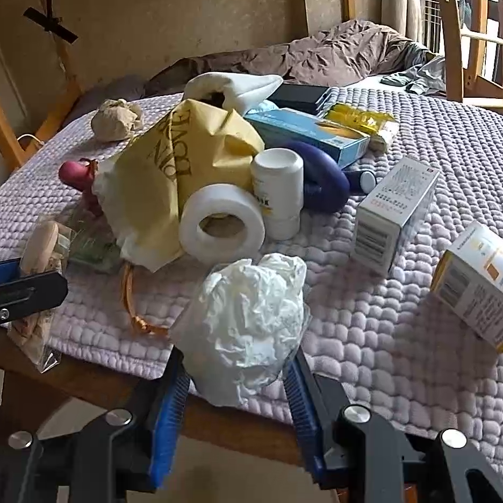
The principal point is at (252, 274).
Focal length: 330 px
Prompt: Give the position of the crumpled white plastic wad in the camera frame (x right, y down, z forward), in cm.
Response: (0.3, 1.3, 9.2)

Prompt: so where's the white bottle relative to the camera? x, y, z please, in cm, axes x right, y down, z forward.
Response: (2.2, -5.1, 17.8)

Prompt: Provide the 3D position vector of the packet in the camera's frame, axes x right, y down, z forward, in cm.
Response: (-9.6, -0.8, 14.0)

Prompt: Please provide the camera-relative position of the tape roll as an (x, y, z) triple in cm, using the convention x right, y down, z forward.
Response: (-1.1, -2.9, 20.4)

